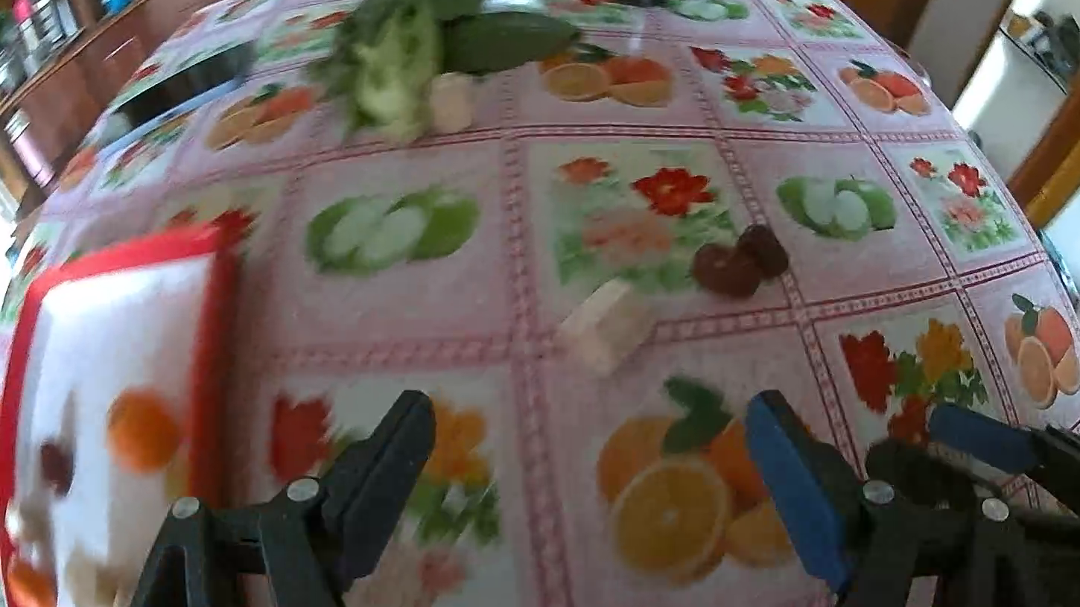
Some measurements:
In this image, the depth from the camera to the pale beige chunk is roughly 6 inches.
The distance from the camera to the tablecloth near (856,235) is 9 inches.
